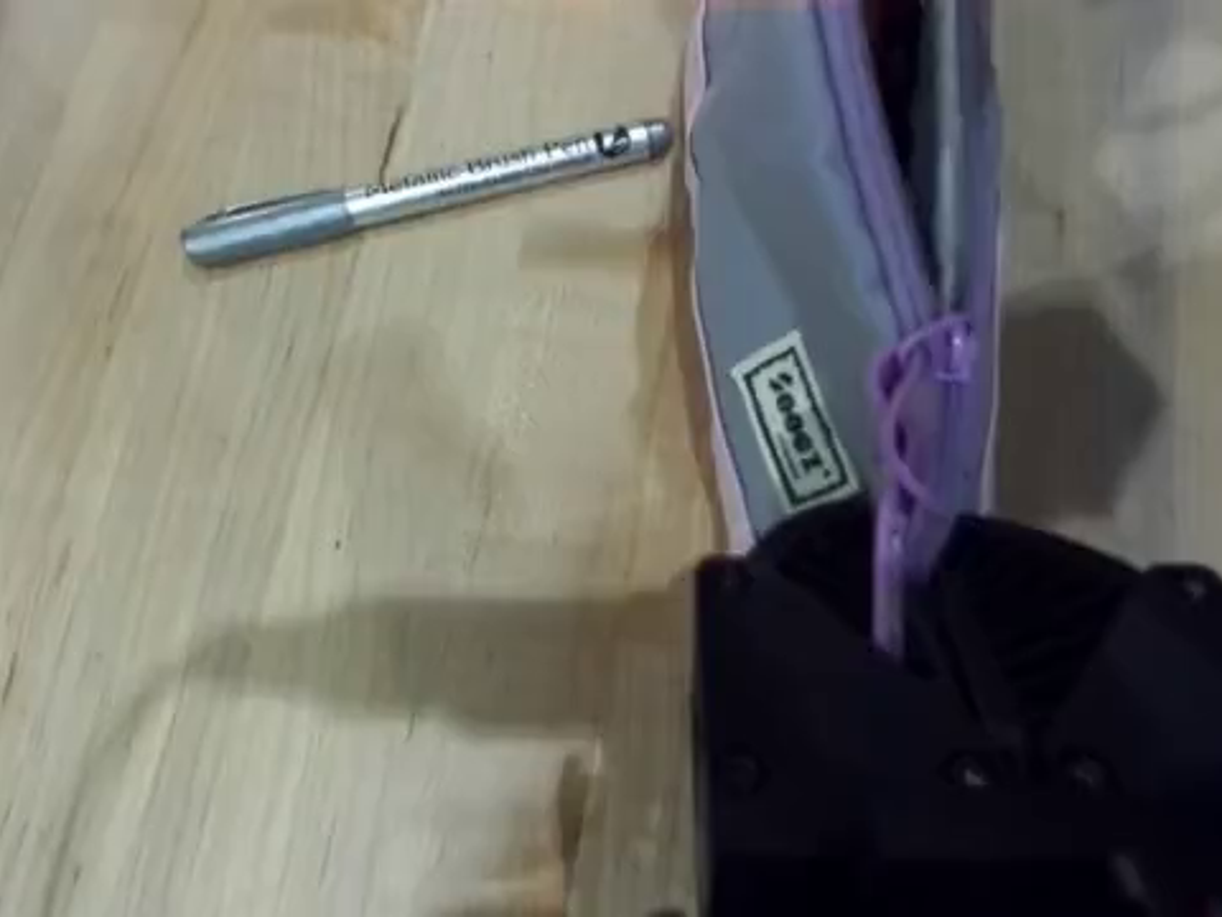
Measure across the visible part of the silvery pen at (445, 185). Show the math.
Actual span ≈ 14.4 cm
Opposite edges: (183, 248), (673, 131)
Span in the image = √((673 − 183)² + (248 − 131)²) = 504 px
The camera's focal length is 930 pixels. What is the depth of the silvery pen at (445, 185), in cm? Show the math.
Depth = focal length × actual span ÷ span in the image = 930 × 14.4 ÷ 504 = 26.6 cm
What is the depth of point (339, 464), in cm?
25.3
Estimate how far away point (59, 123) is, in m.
0.269
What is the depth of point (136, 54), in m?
0.277
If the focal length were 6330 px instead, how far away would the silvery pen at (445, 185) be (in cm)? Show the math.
Depth = focal length × actual span ÷ span in the image = 6330 × 14.4 ÷ 504 = 180.9 cm
